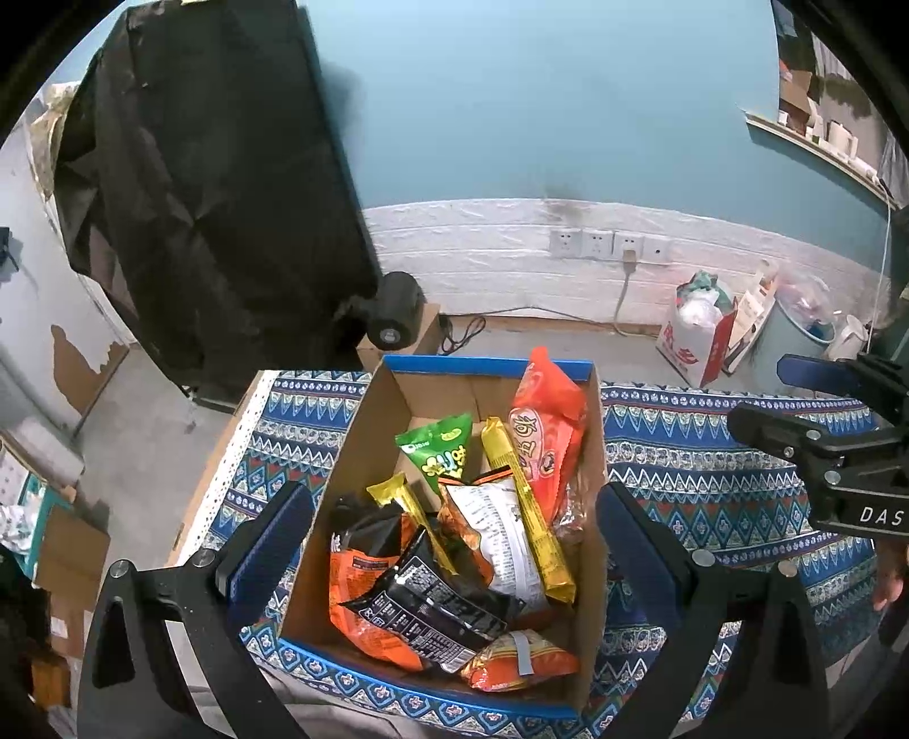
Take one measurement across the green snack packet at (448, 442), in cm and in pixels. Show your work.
Physical span ~ 7.0 cm
Edges: (416, 466), (472, 425)
Span in pixels = sqrt((472 - 416)**2 + (466 - 425)**2) = 69 px
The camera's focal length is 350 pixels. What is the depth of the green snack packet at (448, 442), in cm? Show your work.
Distance from the camera = focal length * physical span / span in pixels = 350 * 7.0 / 69 = 35.5 cm
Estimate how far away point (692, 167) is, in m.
0.56
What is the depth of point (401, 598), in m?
0.20
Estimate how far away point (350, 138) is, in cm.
69.3
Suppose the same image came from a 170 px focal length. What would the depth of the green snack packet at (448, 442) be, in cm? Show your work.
Distance from the camera = focal length * physical span / span in pixels = 170 * 7.0 / 69 = 17.2 cm
